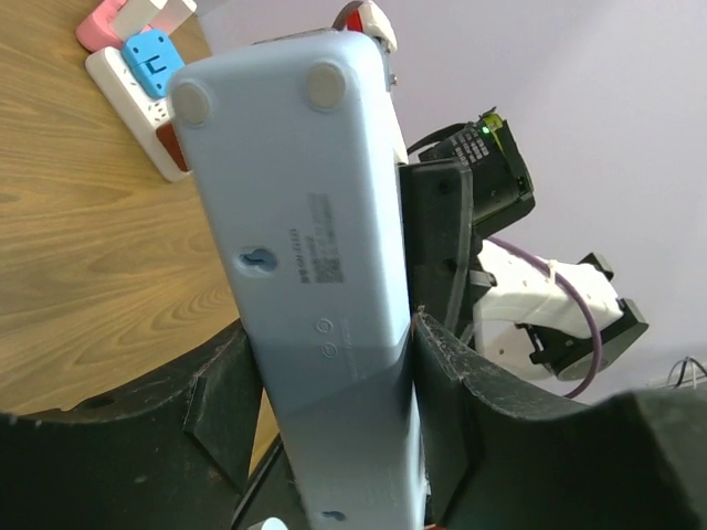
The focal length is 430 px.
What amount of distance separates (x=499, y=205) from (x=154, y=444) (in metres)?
0.24

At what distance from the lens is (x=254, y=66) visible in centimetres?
8.3

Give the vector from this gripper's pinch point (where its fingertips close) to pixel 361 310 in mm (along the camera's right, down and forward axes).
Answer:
(7, -6, -40)

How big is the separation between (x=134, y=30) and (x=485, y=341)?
1.711 feet

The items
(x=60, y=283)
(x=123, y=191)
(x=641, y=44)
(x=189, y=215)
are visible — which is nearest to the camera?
(x=60, y=283)

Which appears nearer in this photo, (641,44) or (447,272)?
(447,272)

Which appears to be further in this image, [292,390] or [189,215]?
[189,215]

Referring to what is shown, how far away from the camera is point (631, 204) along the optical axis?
2.628 feet

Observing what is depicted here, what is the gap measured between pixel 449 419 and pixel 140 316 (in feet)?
1.22

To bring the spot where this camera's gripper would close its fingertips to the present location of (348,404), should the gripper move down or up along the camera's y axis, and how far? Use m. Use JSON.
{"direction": "down", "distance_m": 0.022}

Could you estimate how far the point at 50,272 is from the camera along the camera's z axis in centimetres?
32.0

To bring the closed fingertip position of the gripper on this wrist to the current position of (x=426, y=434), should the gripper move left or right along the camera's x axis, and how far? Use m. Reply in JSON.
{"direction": "right", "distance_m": 0.026}

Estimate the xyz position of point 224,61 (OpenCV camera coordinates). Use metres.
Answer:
(-0.026, -0.042, 0.085)

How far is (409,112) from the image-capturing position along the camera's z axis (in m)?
0.83

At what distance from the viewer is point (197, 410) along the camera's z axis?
84 millimetres

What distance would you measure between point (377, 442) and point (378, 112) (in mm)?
96

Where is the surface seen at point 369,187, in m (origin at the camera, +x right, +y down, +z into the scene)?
(0.003, -0.018, 0.094)

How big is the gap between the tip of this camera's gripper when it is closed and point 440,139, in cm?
16.4

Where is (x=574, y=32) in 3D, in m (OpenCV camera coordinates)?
(0.393, -0.429, 0.769)

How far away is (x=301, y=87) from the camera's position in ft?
0.28

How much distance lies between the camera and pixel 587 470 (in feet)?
0.14

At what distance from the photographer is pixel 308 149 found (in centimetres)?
9.0

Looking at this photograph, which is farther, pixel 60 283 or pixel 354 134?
pixel 60 283

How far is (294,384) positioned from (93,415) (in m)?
0.07

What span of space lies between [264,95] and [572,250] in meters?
0.87

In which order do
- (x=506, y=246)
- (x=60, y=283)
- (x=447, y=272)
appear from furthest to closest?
(x=506, y=246) > (x=60, y=283) > (x=447, y=272)

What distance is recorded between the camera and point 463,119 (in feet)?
2.70
